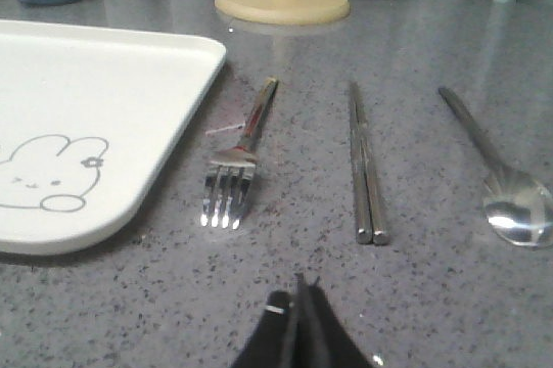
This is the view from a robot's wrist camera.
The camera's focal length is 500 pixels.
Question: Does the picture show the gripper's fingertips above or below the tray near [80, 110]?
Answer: below

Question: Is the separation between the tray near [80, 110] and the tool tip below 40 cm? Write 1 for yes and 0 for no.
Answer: 1

